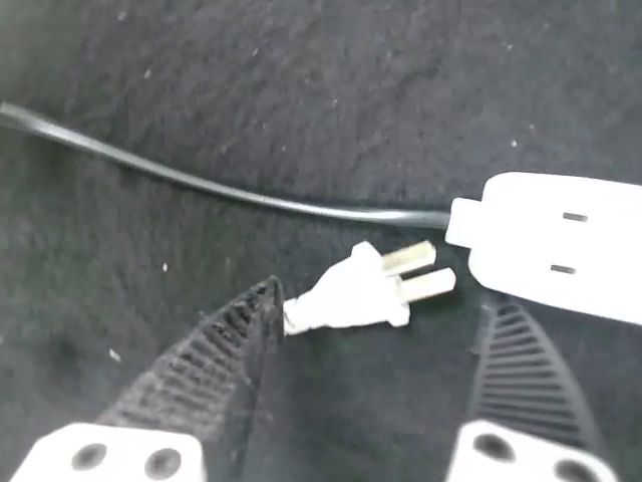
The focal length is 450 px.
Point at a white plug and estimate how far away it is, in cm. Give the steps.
Pixel: (362, 291)
Opposite edges: (311, 289), (455, 278)
Size in the image = sqrt((455 - 311)^2 + (289 - 278)^2) = 144 px
Actual size ≈ 3.9 cm
Depth = focal length * actual size / size in the image = 450 * 3.9 / 144 = 12.2 cm
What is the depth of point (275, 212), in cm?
13.0
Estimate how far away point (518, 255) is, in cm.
11.0
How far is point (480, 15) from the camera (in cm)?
11.4
